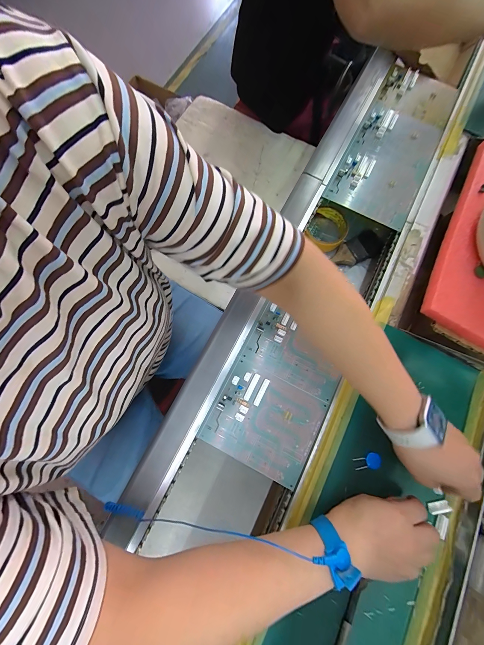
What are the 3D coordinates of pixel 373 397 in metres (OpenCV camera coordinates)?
(0.146, 0.084, 0.279)

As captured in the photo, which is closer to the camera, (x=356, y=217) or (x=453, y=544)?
(x=453, y=544)

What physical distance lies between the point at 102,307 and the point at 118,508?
0.252 metres

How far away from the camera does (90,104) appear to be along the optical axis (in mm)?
149

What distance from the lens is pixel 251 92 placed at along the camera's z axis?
67.9 cm

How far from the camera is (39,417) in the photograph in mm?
205

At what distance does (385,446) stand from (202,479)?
286mm

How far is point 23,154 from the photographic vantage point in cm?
14.4

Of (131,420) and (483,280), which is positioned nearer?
(483,280)

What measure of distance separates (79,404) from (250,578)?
224 millimetres

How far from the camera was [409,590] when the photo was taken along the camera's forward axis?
0.304 m

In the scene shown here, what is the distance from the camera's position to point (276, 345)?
37.6cm

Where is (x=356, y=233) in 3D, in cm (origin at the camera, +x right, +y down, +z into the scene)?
(23.8, -18.6, 52.3)

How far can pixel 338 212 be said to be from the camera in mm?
496

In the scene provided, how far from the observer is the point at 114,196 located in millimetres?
174

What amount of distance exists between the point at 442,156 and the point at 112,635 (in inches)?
30.13

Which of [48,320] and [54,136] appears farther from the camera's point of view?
[48,320]

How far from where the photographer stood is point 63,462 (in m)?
0.236

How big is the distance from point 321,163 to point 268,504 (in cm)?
55.8

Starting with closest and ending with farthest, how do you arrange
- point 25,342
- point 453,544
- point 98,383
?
1. point 25,342
2. point 98,383
3. point 453,544

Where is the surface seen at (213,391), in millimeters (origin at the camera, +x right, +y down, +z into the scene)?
(-40, 97, 352)

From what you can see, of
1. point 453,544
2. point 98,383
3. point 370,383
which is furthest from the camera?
point 453,544

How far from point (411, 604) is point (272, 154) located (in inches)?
37.26
